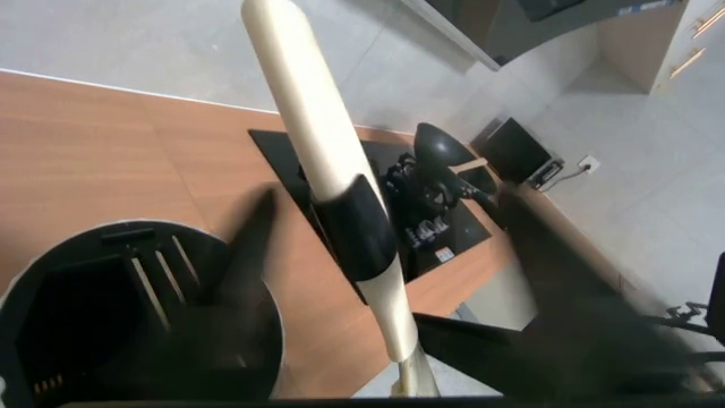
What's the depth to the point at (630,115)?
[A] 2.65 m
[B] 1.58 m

B

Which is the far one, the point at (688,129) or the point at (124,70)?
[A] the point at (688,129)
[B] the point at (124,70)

A

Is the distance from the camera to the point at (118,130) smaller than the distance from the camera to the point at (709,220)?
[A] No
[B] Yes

B

